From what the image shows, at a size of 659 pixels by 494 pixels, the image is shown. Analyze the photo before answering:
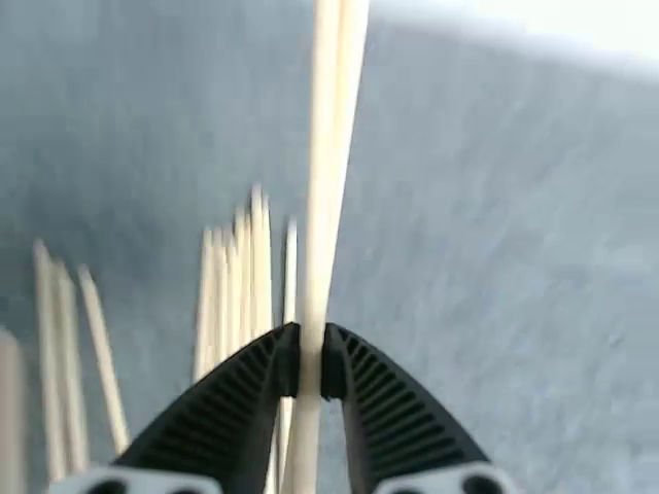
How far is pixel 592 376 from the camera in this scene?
0.29 m

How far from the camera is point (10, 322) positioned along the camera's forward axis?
25.4 cm

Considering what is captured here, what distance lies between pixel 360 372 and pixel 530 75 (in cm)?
33.1

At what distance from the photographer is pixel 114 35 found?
12.35 inches

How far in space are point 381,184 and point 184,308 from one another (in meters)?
0.15

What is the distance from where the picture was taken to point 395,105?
334 mm

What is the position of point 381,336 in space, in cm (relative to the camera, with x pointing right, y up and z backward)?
(2.3, -5.4, -28.1)

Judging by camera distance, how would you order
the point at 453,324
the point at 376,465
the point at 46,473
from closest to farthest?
the point at 376,465 → the point at 46,473 → the point at 453,324

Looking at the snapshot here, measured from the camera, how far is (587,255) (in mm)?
321

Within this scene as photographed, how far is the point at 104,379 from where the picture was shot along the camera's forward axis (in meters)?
0.25

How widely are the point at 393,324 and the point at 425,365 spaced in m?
0.03

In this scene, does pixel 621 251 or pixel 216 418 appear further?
pixel 621 251

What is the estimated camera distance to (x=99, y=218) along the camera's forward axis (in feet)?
0.92

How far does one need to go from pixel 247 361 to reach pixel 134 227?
0.20 meters

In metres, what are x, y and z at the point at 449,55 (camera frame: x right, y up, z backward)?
(0.081, 0.146, -0.355)

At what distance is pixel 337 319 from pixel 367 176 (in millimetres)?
100

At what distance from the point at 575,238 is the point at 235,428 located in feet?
0.98

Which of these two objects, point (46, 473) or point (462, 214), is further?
point (462, 214)

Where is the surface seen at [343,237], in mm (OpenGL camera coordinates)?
(0, 6, -298)

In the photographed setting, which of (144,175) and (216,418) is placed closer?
(216,418)

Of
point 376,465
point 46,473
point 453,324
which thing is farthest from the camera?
point 453,324

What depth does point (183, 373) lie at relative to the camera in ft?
0.85

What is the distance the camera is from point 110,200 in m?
0.28
